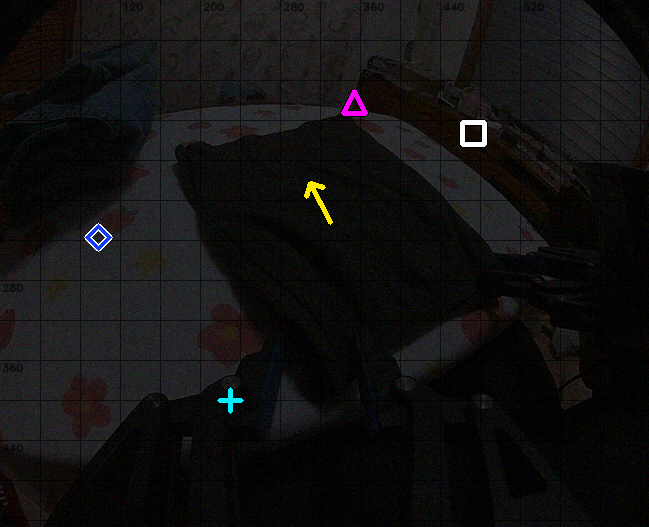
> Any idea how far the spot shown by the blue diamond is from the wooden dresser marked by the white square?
Measured in 3D, the distance from the spot shown by the blue diamond to the wooden dresser marked by the white square is 64.6 inches.
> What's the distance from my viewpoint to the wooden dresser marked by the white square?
Looking through the camera, the wooden dresser marked by the white square is about 47.1 inches away.
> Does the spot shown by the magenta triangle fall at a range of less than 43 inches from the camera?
no
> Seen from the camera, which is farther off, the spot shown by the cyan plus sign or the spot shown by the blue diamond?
Between the spot shown by the cyan plus sign and the spot shown by the blue diamond, the more distant from the lens is the spot shown by the blue diamond.
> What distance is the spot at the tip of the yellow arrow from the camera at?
The z-distance from the camera to the spot at the tip of the yellow arrow is 8.1 inches.
